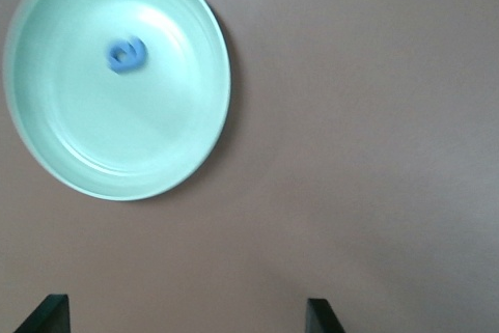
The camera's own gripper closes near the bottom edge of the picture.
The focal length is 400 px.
[request] Could you estimate how far the green plate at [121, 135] is from the fingertips of the gripper? In inches, please. Round it.
[reply] 9 in.
